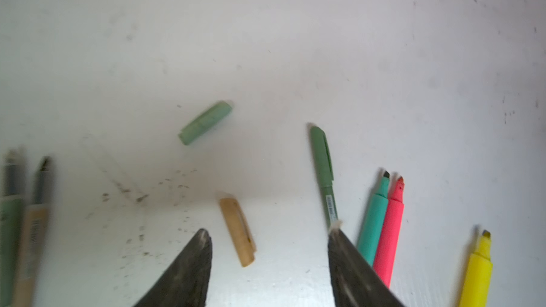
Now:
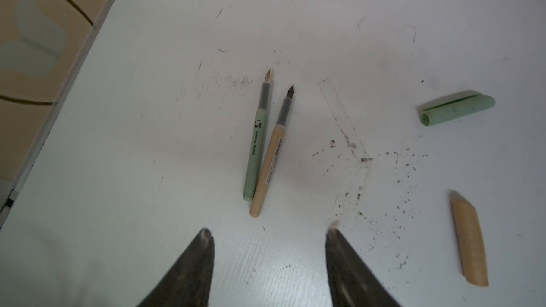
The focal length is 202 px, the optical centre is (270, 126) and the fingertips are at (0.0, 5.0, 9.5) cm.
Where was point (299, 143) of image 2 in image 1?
[70, 212]
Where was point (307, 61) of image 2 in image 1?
[63, 123]
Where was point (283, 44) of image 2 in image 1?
[32, 113]
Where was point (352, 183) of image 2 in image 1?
[132, 227]
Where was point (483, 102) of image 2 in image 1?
[220, 111]
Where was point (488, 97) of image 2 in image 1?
[225, 105]
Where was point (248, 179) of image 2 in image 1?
[2, 284]
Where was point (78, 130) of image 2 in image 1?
out of view
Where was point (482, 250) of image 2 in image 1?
[246, 232]
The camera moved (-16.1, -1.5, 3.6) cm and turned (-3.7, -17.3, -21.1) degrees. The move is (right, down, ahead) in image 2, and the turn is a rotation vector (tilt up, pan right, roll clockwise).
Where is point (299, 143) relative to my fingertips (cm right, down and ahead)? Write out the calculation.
Match in image 1: (70, 212)
Lens distortion: small
Corrected for the turn = (70, 212) rotated by (3.7, 17.3, 21.1) degrees = (156, 131)
Parallax in x = 156 - 299 = -143 px
Pixels from centre = 156 - 270 = -114 px
Depth = (focal length * move right - pixels from centre * move ahead) / parallax = (202 * (-16.1) - (-114) * 3.6) / (-143) = (-3252.2 - (-410.4)) / (-143) = -2841.8 / (-143) = 19.9 cm
Right of the camera = (x - centre x) * depth / focal length = (299 - 270) * 19.9 / 202 = 2.9 cm
Down from the camera = (y - centre y) * depth / focal length = (143 - 126) * 19.9 / 202 = 1.7 cm
Offset = (right, down, depth) - fingertips = (2.9, 1.7, 19.9) - (0.0, 5.0, 9.5) = (2.9, -3.3, 10.4) cm
Between the fingers? no
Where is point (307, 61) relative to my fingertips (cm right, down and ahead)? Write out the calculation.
Match in image 1: (63, 123)
Lens distortion: small
Corrected for the turn = (63, 123) rotated by (3.7, 17.3, 21.1) degrees = (171, 62)
Parallax in x = 171 - 307 = -136 px
Pixels from centre = 171 - 270 = -99 px
Depth = (focal length * move right - pixels from centre * move ahead) / parallax = (202 * (-16.1) - (-99) * 3.6) / (-136) = (-3252.2 - (-356.4)) / (-136) = -2895.8 / (-136) = 21.3 cm
Right of the camera: about 3.9 cm
Down from the camera: about -6.3 cm
Offset = (right, down, depth) - fingertips = (3.9, -6.3, 21.3) - (0.0, 5.0, 9.5) = (3.9, -11.3, 11.8) cm
Between the fingers? no
